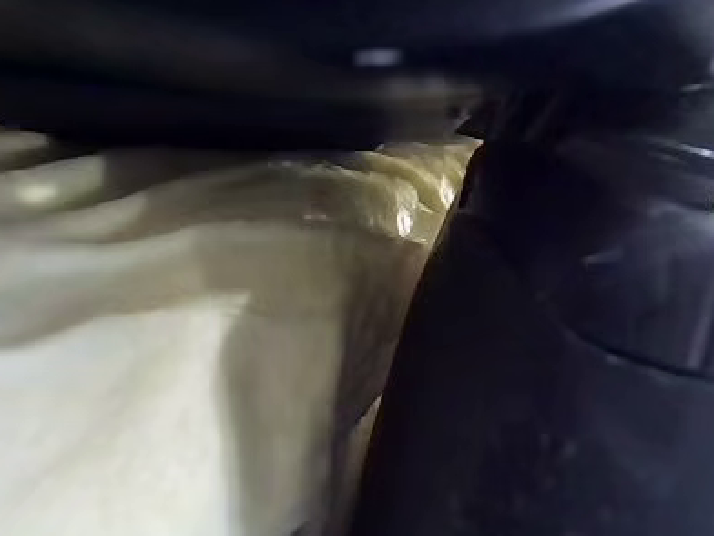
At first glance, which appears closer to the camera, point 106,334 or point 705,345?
point 705,345

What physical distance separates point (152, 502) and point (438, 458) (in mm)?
33

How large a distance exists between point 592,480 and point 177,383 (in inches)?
1.82

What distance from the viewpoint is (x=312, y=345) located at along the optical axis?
68mm

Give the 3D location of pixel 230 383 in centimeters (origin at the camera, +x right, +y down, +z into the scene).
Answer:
(-1.5, 1.4, 6.6)

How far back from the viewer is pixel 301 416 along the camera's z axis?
0.065 metres

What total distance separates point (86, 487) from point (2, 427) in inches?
0.48

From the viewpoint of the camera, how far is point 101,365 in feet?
0.213

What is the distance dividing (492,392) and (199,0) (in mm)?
42

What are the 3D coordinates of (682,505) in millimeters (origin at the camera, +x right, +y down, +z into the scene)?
(27, 20, 45)

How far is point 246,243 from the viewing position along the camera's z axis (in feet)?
0.234

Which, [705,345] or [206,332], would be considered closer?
[705,345]

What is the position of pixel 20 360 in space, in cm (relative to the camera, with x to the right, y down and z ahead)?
(-3.9, 1.1, 6.3)

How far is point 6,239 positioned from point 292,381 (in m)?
0.040

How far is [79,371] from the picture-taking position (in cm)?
6.4

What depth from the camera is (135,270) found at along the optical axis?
6.9cm

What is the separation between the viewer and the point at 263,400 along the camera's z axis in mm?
65

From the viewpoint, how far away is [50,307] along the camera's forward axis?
2.60 inches

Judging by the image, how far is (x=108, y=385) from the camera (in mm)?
64

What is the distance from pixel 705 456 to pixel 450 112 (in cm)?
4.1
